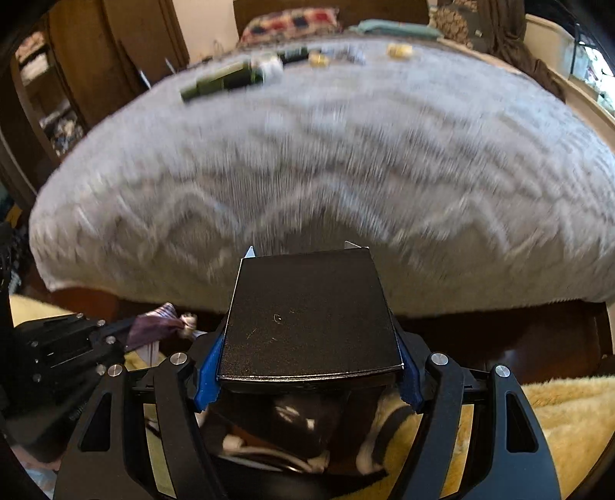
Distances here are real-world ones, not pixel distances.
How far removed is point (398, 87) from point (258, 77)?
0.508ft

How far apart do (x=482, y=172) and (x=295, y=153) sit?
118 mm

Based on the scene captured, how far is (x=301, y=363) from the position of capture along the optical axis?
0.08 m

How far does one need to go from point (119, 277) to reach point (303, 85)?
0.979ft

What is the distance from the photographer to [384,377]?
0.07 meters

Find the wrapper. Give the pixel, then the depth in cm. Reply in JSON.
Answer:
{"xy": [156, 327], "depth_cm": 13.3}

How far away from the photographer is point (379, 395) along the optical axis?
358 millimetres

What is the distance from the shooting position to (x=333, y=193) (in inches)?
5.24

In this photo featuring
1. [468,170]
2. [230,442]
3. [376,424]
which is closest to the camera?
[468,170]

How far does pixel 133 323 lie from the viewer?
0.12m

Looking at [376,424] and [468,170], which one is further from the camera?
[376,424]

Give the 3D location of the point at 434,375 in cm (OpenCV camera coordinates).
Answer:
(4.3, 4.1, 6.3)

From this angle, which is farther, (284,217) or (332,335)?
(284,217)

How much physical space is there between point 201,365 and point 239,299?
0.129 ft

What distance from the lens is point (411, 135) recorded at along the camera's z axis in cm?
12.1

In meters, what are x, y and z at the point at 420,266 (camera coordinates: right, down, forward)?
(0.078, 0.009, 0.149)

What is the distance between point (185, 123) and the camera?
0.18 meters

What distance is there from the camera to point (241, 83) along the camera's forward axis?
21.1cm

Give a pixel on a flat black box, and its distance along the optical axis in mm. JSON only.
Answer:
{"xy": [307, 319], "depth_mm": 94}
